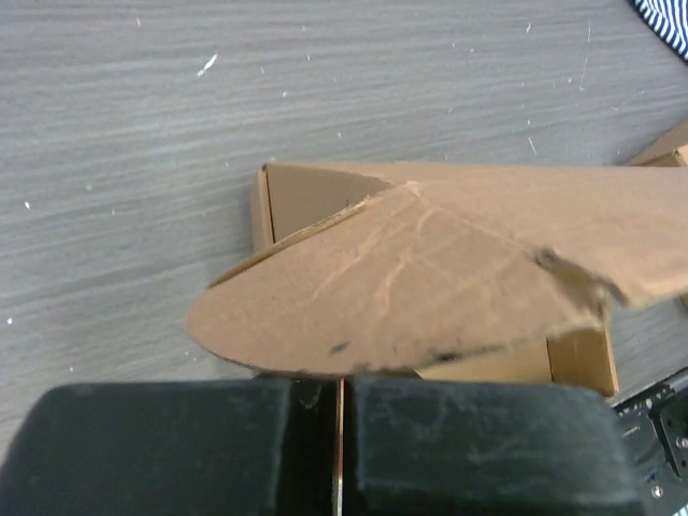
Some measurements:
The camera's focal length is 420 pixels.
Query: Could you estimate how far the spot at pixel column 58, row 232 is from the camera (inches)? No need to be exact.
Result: 11
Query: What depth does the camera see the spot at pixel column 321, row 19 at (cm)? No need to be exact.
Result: 36
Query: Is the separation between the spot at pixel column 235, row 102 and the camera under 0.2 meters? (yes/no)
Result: No.
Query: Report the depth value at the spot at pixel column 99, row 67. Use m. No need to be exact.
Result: 0.29
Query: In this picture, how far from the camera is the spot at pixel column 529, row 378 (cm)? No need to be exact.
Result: 36
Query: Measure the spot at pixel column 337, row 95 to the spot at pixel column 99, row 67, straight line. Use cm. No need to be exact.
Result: 18
